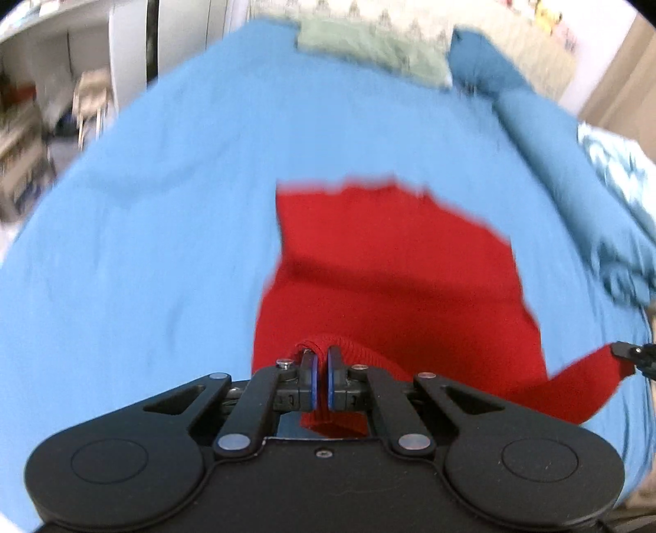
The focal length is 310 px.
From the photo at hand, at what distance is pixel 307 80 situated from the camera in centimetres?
71.6

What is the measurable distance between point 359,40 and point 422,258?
1.023 meters

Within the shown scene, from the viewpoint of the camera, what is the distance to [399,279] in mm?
418

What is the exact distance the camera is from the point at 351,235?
17.35 inches

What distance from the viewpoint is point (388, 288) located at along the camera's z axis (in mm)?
407

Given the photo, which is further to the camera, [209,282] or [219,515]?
[209,282]

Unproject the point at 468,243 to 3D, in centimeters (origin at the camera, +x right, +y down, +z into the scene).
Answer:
(25.6, -7.6, 50.6)

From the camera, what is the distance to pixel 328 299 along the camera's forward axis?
1.235ft

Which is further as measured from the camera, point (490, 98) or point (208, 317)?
point (490, 98)

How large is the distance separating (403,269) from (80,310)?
430mm

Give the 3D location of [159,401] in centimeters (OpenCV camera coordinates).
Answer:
(-5.0, 3.5, 7.7)

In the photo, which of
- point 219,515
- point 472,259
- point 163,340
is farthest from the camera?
point 472,259

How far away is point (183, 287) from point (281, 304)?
0.393 feet

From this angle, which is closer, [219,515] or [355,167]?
[219,515]

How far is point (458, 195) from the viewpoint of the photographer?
588 mm

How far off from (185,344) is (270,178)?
299 mm

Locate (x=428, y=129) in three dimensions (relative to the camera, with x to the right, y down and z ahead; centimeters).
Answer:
(27.9, -42.8, 72.8)

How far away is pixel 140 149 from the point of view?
422mm

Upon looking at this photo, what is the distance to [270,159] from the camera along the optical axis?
0.496m

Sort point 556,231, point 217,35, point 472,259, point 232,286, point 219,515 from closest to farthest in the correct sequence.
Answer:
point 219,515
point 232,286
point 472,259
point 556,231
point 217,35

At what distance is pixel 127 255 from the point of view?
0.325m

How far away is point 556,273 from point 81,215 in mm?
907

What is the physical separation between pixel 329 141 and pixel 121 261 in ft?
1.458
